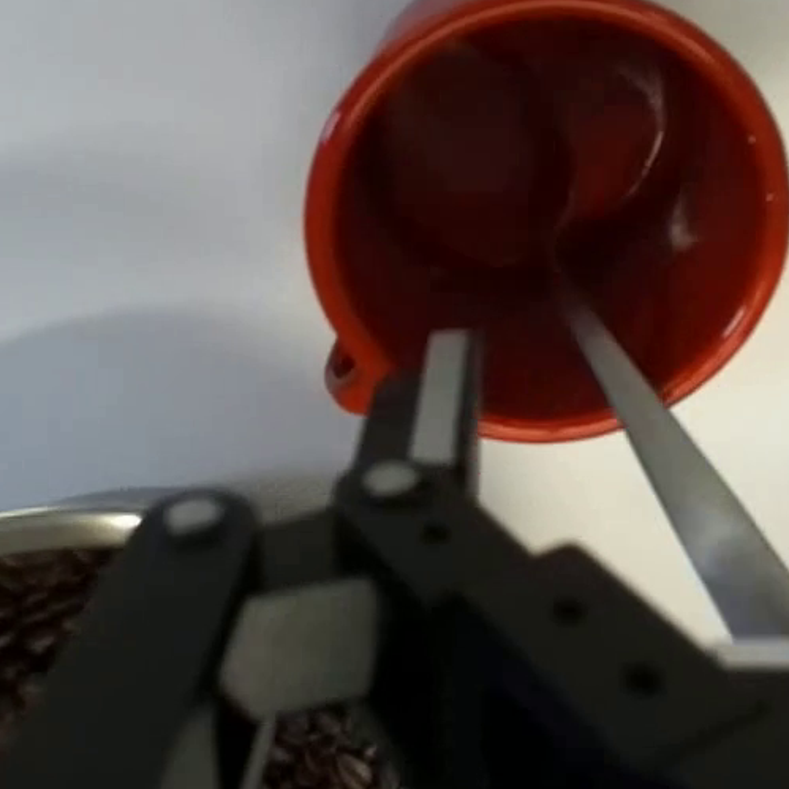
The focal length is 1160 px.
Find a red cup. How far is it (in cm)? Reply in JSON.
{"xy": [552, 138], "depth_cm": 29.3}
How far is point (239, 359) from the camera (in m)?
0.32
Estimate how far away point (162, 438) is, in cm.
32.9
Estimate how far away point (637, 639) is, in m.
0.09
